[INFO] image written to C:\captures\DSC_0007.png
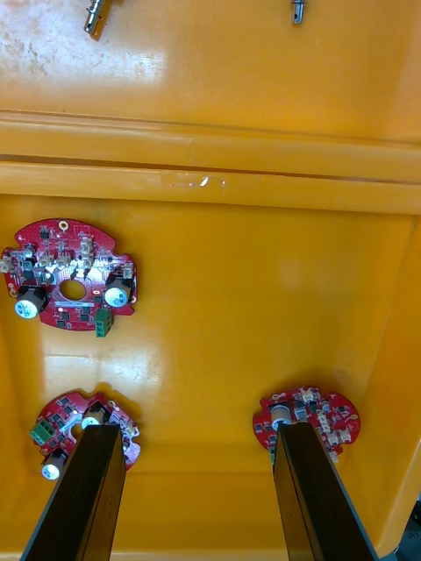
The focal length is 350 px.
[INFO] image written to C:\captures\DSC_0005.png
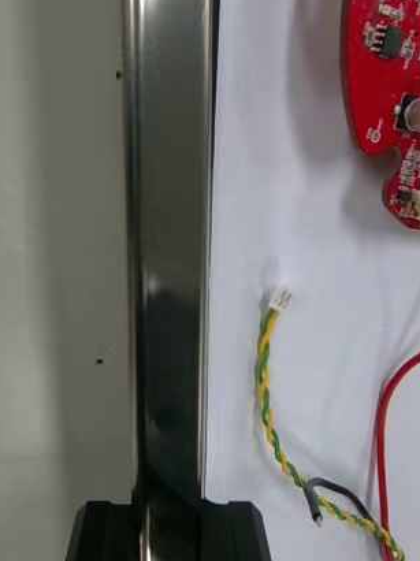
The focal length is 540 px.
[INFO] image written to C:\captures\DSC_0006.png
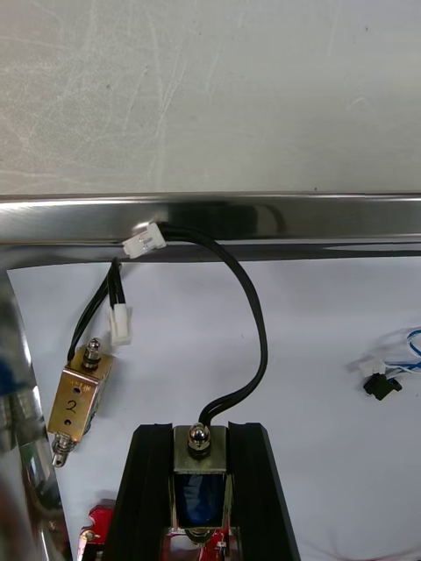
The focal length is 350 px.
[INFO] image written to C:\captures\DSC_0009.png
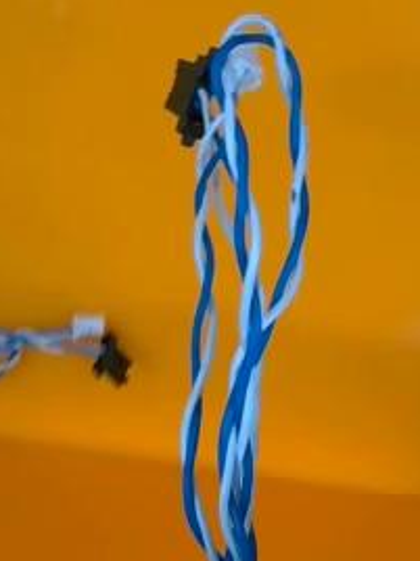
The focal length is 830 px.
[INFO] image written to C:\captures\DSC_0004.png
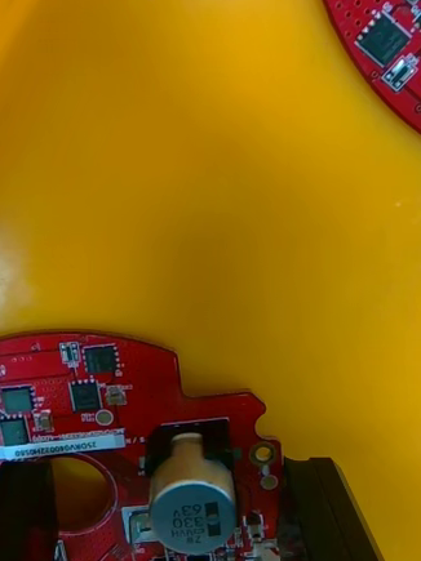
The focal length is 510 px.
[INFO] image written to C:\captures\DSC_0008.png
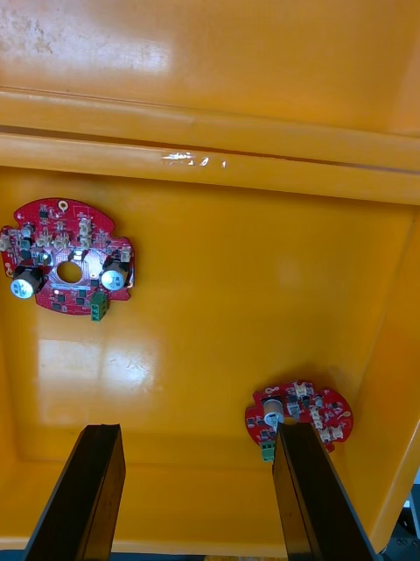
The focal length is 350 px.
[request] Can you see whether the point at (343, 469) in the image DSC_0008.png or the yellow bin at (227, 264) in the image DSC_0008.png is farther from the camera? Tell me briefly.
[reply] The point at (343, 469) in the image DSC_0008.png.
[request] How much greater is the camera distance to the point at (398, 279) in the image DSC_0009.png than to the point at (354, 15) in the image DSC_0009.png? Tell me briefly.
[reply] It's 3.0 centimeters deeper.
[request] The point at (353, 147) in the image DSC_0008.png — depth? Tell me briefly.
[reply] Estimated at 16.4 centimeters.
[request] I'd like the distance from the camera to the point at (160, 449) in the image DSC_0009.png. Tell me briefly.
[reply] Maybe 24.2 centimeters.
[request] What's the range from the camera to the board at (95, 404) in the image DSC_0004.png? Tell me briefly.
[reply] 10.3 centimeters.
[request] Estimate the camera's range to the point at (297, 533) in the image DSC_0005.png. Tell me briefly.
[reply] Around 18.5 centimeters.
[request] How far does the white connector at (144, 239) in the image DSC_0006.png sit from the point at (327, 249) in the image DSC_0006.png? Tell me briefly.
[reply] Roughly 6.8 centimeters in a straight line.
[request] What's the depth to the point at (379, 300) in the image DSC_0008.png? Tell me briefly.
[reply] The camera is 26.6 centimeters from the point at (379, 300) in the image DSC_0008.png.
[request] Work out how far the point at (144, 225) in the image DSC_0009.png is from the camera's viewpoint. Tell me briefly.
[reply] Depth: 21.0 centimeters.
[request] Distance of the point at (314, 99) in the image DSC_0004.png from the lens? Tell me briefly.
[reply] Estimated at 8.3 centimeters.
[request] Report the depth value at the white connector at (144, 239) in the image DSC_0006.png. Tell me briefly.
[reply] Depth: 8.6 centimeters.
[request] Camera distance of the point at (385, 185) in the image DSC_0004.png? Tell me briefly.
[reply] Looks like 9.1 centimeters.
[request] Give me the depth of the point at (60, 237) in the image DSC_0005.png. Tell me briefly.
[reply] About 12.4 centimeters.
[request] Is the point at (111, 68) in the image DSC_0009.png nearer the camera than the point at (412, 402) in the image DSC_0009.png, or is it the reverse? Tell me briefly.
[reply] Should be the point at (111, 68) in the image DSC_0009.png.
